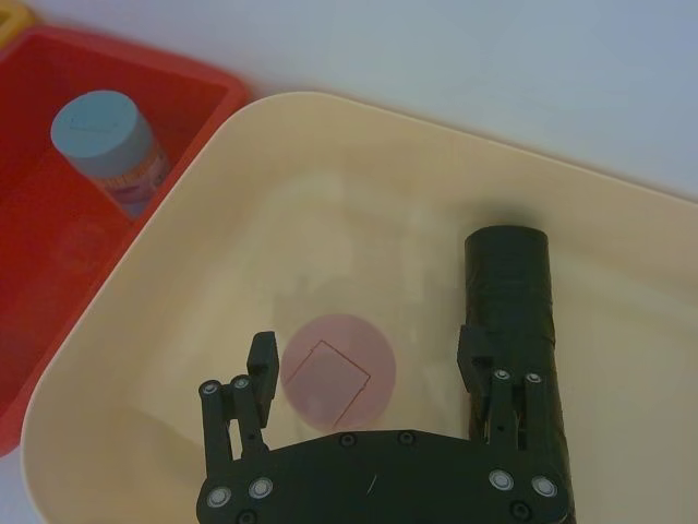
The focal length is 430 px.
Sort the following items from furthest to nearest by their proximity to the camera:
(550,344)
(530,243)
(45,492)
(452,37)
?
(530,243) > (550,344) > (452,37) > (45,492)

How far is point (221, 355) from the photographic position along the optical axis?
27.0cm

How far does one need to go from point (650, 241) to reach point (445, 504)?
223 millimetres

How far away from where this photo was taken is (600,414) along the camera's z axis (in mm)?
246

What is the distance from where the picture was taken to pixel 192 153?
24.6 centimetres

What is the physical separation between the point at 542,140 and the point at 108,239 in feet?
0.94

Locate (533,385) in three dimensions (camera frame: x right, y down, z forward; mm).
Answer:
(61, 41, 142)

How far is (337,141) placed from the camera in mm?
277

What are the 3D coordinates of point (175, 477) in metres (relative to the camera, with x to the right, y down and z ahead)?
(-0.099, 0.121, 0.239)

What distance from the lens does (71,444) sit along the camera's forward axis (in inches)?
7.83

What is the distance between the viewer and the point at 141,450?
0.791ft

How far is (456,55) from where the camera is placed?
214mm

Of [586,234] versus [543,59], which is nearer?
[543,59]

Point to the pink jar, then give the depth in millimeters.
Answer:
(336,370), 262 millimeters

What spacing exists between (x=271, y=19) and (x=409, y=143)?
4.17 inches

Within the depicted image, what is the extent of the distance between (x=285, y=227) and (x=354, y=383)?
0.388 ft

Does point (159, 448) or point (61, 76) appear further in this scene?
point (61, 76)

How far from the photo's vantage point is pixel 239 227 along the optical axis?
0.963 feet
